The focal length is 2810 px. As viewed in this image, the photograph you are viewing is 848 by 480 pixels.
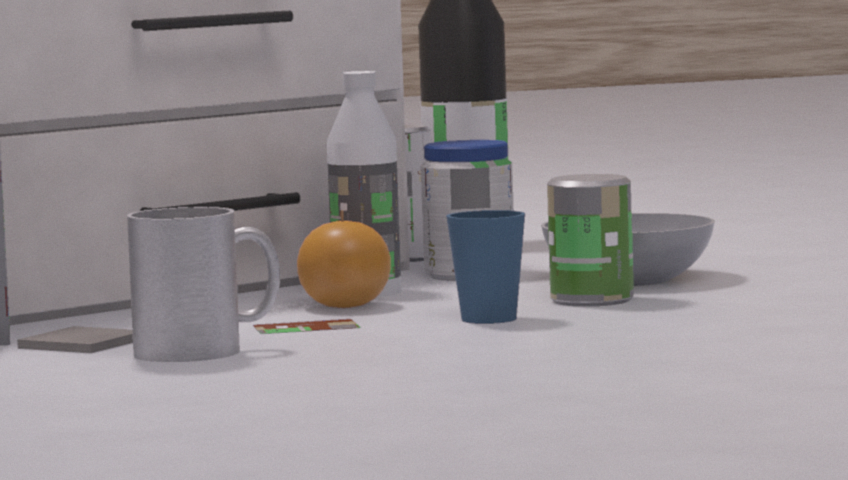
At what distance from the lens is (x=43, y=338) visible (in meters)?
2.330

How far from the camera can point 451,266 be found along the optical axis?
104.26 inches

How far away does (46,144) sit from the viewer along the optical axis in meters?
2.462

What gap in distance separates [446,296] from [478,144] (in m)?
0.177

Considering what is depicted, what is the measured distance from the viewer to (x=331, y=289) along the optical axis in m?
2.468

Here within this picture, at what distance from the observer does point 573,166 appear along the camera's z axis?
3.752 metres

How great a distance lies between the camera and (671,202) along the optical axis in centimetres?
327.2

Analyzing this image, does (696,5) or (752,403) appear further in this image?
(696,5)

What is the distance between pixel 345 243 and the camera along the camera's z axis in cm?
246.5

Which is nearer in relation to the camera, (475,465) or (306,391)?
(475,465)

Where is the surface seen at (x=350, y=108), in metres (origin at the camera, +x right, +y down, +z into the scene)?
(-0.067, -0.120, 2.559)

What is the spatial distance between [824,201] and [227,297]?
1162 mm

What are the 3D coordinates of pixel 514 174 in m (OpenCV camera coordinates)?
(0.118, -0.085, 3.670)

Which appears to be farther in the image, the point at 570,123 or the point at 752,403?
the point at 570,123

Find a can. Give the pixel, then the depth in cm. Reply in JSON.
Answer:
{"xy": [590, 240], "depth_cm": 244.9}

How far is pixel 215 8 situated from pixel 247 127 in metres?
0.115

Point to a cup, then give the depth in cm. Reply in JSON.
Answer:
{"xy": [487, 263], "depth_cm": 236.7}

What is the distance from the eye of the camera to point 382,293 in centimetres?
256.6

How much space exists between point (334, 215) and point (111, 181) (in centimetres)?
20.8
